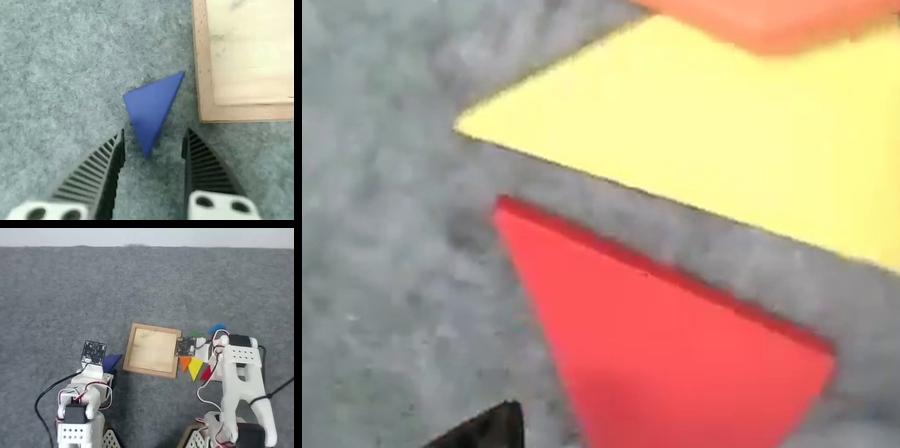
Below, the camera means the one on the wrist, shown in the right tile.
| the yellow triangle @ (742, 141) depth from viewpoint (cm) | 14.2 |
| pixel (843, 94) distance from lens (cm) | 14.1 |
| depth to pixel (771, 29) (cm) | 12.7 |
| pixel (508, 379) camera depth (cm) | 16.2 |
| extra depth of pixel (850, 224) over pixel (807, 5) (cm) | 2.3 |
| pixel (524, 205) depth value (cm) | 14.7 |
